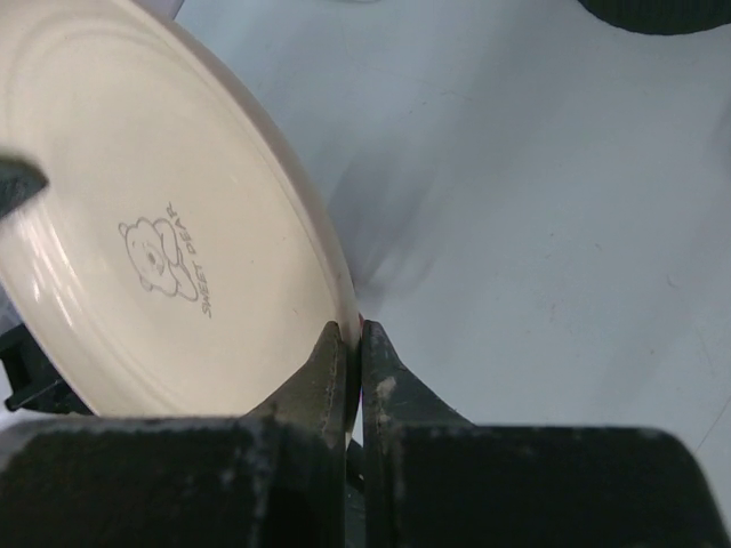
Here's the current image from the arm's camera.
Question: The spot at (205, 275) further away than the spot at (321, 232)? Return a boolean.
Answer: true

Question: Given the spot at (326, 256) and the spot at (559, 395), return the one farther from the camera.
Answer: the spot at (559, 395)

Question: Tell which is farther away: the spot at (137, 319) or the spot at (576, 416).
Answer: the spot at (576, 416)

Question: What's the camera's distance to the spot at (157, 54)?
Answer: 12.8 centimetres

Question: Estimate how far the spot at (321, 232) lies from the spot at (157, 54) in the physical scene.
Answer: 6.7 centimetres

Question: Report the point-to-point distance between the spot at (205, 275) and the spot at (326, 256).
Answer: 7.2 centimetres

